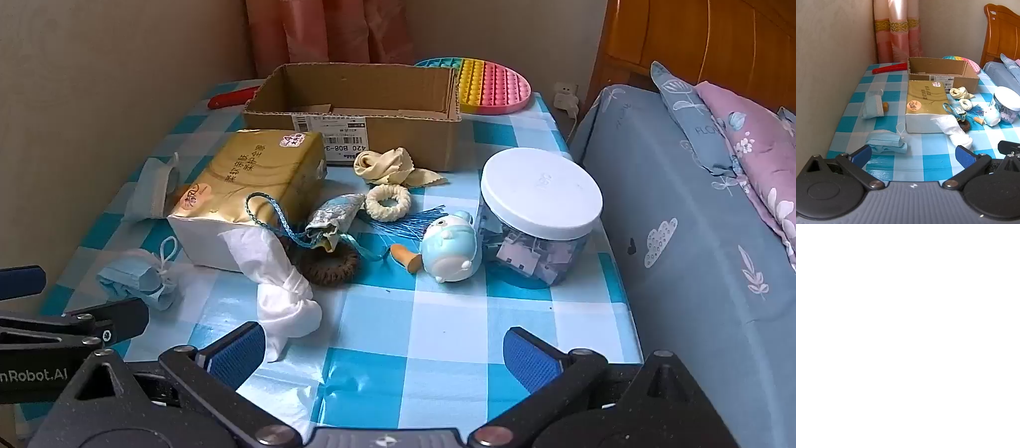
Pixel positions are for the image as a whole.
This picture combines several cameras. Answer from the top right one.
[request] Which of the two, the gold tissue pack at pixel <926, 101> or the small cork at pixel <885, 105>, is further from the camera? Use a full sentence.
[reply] Depth comparison of the gold tissue pack at pixel <926, 101> and the small cork at pixel <885, 105>: the farther is the small cork.
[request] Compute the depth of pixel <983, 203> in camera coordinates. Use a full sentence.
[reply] The range from the camera to pixel <983, 203> is 37 mm.
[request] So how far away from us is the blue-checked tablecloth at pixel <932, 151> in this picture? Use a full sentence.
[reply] The blue-checked tablecloth at pixel <932, 151> has a depth from the camera of 247 mm.
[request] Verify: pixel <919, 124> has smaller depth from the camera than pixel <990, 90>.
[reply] Yep
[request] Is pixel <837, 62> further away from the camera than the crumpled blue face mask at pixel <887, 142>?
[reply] Yep
